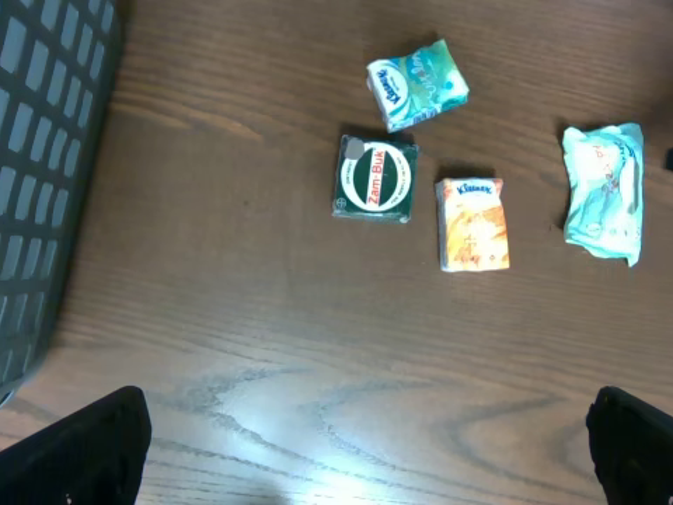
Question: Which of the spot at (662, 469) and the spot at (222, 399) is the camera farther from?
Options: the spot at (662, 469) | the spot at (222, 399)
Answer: the spot at (222, 399)

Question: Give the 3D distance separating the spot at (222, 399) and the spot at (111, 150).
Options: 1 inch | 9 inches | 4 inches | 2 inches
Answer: 9 inches

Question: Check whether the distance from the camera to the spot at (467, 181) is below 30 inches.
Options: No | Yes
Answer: Yes

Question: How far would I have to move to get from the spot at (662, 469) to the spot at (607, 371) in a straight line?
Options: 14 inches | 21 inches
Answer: 14 inches

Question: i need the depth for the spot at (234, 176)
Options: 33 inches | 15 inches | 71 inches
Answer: 15 inches

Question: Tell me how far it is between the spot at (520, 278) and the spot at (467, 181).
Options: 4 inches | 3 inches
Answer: 4 inches

